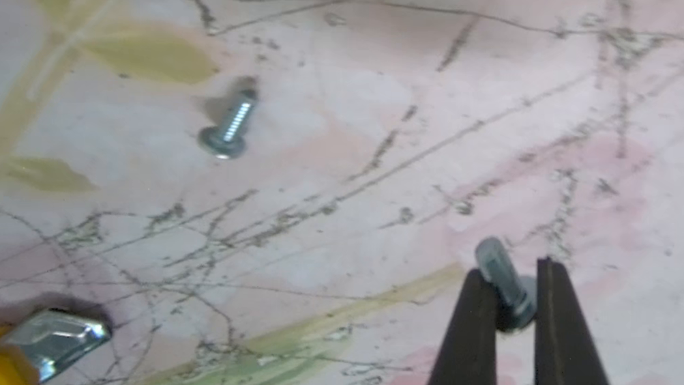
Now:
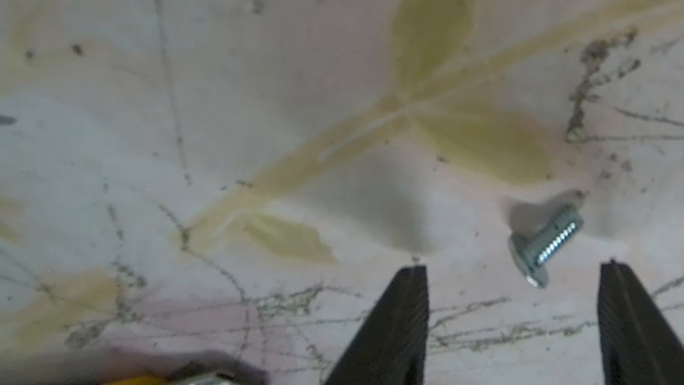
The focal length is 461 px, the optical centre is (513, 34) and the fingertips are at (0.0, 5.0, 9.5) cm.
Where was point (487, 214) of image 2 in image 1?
[189, 116]
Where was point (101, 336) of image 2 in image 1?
out of view
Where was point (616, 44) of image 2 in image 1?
out of view
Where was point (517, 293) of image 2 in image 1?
[261, 183]
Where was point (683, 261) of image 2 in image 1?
[380, 121]
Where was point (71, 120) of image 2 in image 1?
out of view
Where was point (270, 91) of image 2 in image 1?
out of view
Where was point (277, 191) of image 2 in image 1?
[15, 134]
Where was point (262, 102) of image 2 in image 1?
out of view
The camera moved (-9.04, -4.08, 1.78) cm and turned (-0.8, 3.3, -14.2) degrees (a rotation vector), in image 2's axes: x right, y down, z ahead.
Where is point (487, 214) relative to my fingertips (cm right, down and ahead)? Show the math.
In image 1: (189, 116)
Lens distortion: small
Corrected for the turn = (189, 116) rotated by (0.8, -3.3, 14.2) degrees = (138, 24)
Parallax in x = 138 - 487 = -349 px
Pixels from centre = 138 - 513 = -375 px
Depth = (focal length * move right - pixels from centre * move ahead) / parallax = (461 * (-9.04) - (-375) * 1.78) / (-349) = (-4167.44 - (-667.5)) / (-349) = -3499.94 / (-349) = 10.0 cm
Right of the camera ~ -0.6 cm
Down from the camera ~ 3.7 cm
Offset = (right, down, depth) - fingertips = (-0.6, 3.7, 10.0) - (0.0, 5.0, 9.5) = (-0.6, -1.3, 0.5) cm
Would closing now pinch that exact spot? maybe
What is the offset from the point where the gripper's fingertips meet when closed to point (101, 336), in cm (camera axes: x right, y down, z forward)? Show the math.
In image 1: out of view, so can't triangulate
Estimated depth ~ 11.2 cm
Right of the camera ~ -10.0 cm
Down from the camera ~ 6.9 cm
Offset = (right, down, depth) - fingertips = (-10.0, 6.9, 11.2) - (0.0, 5.0, 9.5) = (-10.0, 1.9, 1.7) cm
Would closing now pinch that exact spot? no
